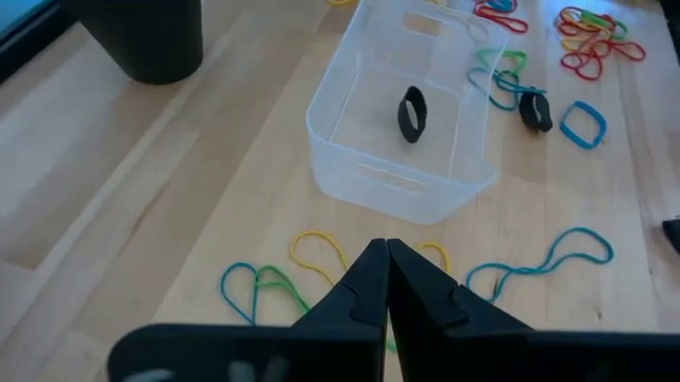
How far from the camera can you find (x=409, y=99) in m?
0.353

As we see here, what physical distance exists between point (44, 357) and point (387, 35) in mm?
400

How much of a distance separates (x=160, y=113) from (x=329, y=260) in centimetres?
21.7

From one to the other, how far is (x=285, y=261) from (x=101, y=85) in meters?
0.259

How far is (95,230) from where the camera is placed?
0.266 meters

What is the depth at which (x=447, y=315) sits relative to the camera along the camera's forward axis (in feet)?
0.198

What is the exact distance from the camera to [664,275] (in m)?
0.306

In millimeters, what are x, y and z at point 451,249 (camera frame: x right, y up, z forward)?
(92, -47, 294)

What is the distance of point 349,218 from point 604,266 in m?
0.232

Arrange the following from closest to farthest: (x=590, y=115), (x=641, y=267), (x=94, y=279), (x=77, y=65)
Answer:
(x=94, y=279)
(x=641, y=267)
(x=77, y=65)
(x=590, y=115)

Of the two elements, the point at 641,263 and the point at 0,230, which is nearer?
the point at 0,230

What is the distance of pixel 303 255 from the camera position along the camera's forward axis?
27.6cm

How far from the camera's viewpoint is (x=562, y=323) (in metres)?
0.274

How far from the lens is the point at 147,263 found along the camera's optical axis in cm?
25.8

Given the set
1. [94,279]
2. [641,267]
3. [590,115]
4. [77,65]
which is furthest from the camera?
[590,115]

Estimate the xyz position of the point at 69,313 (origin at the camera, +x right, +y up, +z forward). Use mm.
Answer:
(-190, -82, 236)

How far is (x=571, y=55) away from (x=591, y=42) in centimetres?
5.1

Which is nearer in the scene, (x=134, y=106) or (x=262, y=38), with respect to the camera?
(x=134, y=106)

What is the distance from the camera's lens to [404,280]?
0.258 ft

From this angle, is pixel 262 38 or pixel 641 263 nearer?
pixel 641 263

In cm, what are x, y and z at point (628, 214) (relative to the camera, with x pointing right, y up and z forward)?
(28.0, -1.9, 33.4)

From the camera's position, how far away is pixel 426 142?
348 mm

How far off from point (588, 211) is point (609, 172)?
0.065 m
